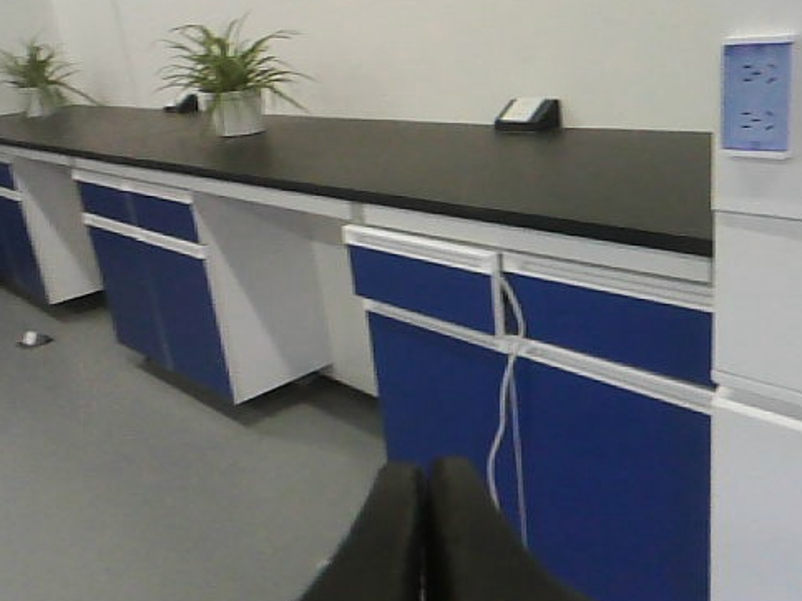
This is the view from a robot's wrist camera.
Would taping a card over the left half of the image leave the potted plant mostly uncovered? no
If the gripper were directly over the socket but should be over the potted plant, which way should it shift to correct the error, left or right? left
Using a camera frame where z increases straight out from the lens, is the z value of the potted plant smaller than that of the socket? no
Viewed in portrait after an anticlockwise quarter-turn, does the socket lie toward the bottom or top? top
